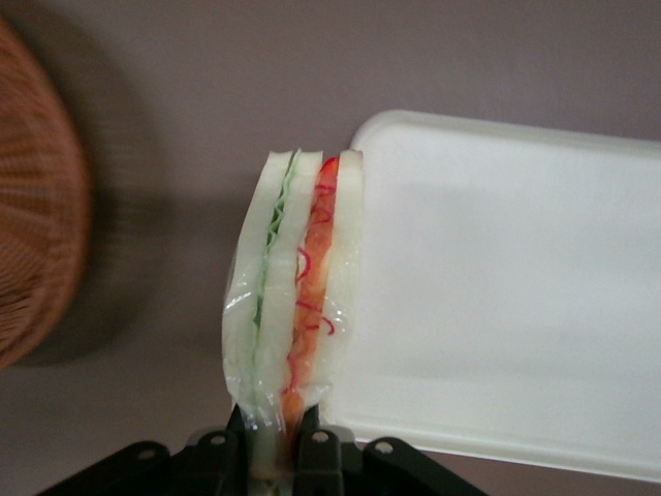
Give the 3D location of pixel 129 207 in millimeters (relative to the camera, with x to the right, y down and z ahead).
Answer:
(-161, -36, 314)

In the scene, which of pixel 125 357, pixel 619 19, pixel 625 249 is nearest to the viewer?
pixel 619 19

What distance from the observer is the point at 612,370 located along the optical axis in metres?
0.319

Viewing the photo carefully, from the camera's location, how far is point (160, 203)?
313 millimetres

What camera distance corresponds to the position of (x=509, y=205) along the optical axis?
0.979ft

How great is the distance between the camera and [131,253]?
1.056 feet

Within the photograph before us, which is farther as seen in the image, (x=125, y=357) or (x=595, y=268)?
(x=125, y=357)

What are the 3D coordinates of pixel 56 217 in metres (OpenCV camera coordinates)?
(-0.202, -0.026, 0.290)

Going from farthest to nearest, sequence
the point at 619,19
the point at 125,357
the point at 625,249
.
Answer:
the point at 125,357, the point at 625,249, the point at 619,19

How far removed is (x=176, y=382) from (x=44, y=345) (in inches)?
4.60

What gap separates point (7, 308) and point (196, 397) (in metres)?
0.161

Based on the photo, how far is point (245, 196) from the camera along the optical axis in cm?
31.0

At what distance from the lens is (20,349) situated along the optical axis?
0.944 feet

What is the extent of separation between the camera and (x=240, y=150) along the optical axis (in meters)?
0.303

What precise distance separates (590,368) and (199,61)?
384 mm

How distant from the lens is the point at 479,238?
304 millimetres

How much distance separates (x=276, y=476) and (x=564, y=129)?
29.5cm

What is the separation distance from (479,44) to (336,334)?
0.810 ft

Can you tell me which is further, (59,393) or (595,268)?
(59,393)

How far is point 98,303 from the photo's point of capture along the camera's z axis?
33.2 centimetres

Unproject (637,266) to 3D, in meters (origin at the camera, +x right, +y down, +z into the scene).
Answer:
(0.231, 0.010, 0.302)

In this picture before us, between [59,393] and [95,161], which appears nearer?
[95,161]
